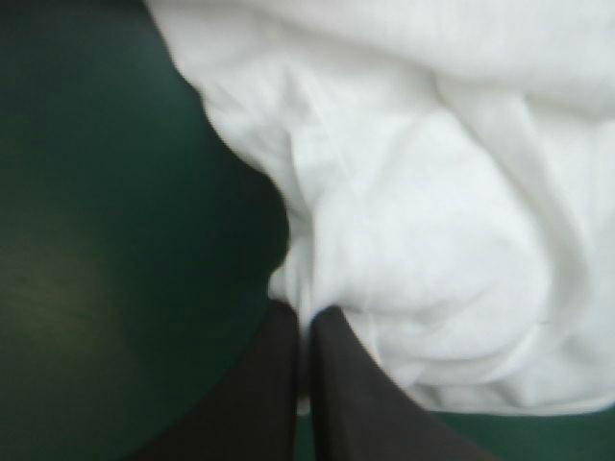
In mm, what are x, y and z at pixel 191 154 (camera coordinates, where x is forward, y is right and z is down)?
(175, -41, -19)

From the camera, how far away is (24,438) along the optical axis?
192 mm

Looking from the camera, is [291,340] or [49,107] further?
[49,107]

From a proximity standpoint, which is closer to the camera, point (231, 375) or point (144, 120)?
point (231, 375)

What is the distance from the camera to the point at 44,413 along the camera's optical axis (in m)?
0.190

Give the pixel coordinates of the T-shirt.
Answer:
(423, 192)

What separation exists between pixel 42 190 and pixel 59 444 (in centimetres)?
10.5

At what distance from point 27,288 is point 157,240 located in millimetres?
50

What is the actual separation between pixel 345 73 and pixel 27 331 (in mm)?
151

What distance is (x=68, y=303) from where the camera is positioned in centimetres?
18.0

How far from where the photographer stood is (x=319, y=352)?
0.296ft

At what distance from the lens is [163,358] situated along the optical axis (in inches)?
7.50

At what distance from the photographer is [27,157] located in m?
0.167

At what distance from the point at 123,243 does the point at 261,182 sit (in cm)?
5.6

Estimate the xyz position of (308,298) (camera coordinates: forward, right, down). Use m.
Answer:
(0.110, 0.001, 0.021)

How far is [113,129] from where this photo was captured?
0.169 meters

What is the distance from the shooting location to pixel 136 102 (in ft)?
0.552

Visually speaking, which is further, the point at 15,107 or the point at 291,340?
the point at 15,107
